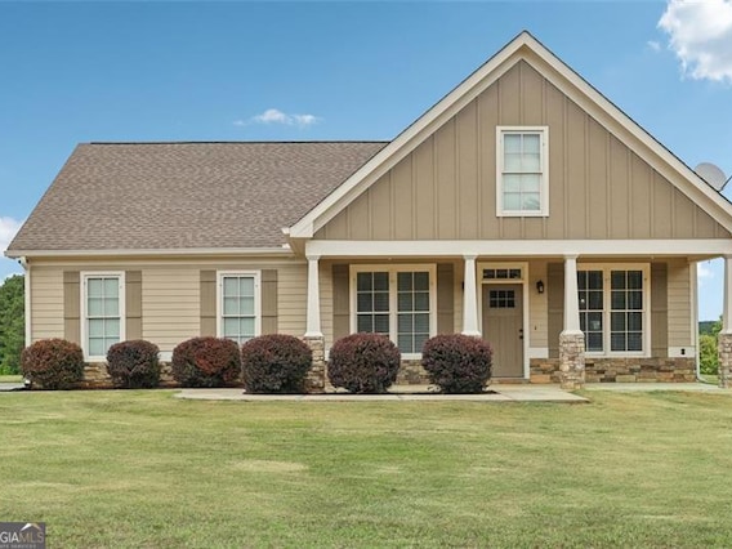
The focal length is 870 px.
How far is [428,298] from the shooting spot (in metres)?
20.3

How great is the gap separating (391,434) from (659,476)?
3.87 meters

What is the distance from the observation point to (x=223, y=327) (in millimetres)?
20531

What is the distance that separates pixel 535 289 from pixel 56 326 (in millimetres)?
11296

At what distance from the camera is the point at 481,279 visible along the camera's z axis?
20.4m

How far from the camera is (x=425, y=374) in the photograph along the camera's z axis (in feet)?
65.3

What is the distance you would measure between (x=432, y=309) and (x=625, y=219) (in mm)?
4796

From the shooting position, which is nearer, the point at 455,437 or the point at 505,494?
the point at 505,494

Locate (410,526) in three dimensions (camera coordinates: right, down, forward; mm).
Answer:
(370, 2097, 7250)

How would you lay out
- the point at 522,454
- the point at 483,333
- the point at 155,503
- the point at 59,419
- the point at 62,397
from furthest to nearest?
the point at 483,333, the point at 62,397, the point at 59,419, the point at 522,454, the point at 155,503

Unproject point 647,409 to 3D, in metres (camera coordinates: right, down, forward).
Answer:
(5.07, 2.42, 15.63)

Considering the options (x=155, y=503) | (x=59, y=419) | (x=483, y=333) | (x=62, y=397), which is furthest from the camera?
(x=483, y=333)

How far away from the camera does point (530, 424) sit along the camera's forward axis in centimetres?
1346

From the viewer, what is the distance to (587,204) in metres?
18.3

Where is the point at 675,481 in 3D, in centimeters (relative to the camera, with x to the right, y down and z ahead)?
(340, 227, 952)

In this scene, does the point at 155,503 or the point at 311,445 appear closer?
the point at 155,503

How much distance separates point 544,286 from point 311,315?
225 inches

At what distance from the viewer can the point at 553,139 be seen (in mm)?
18386

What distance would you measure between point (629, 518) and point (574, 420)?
6530 millimetres

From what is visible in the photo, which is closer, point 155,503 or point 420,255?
point 155,503

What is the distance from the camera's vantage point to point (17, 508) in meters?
7.76

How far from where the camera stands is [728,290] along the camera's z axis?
724 inches

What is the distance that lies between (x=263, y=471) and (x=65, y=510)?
8.35 ft
